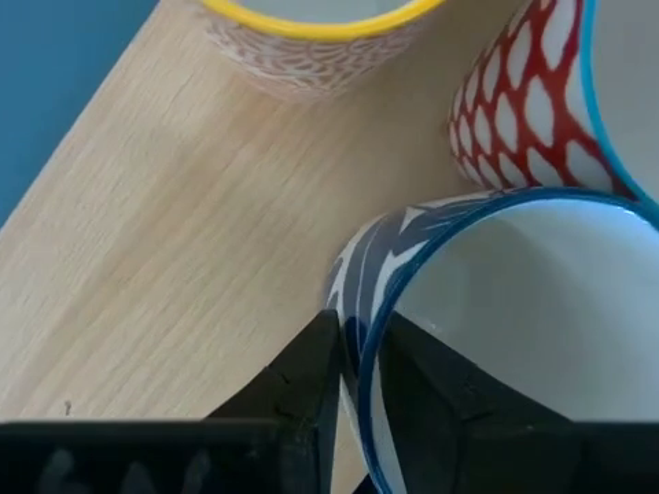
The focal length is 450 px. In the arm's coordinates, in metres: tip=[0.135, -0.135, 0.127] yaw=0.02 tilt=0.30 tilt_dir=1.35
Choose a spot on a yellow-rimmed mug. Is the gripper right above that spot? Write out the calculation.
Yellow-rimmed mug: at (305, 45)
Spot straight below the gripper: (327, 282)
Error right in the picture ≈ -0.014 m
Error up in the picture ≈ 0.063 m
Picture right, in the arm's axes = (cos(yaw), sin(yaw)) = (cos(0.02), sin(0.02)) = (1.000, 0.020)
Picture up, in the arm's axes = (-sin(yaw), cos(yaw)) = (-0.020, 1.000)
Move = error right × picture right + error up × picture up = -0.014 × (1.000, 0.020) + 0.063 × (-0.020, 1.000) = (-0.015, 0.063) m
New position = tip + move = (0.135, -0.135) + (-0.015, 0.063) = (0.120, -0.072) m
Length of the move = √((-0.015)² + 0.063²) = 0.065 m
Lined up (within 0.02 m)? 0.065 ≥ 0.02, so no
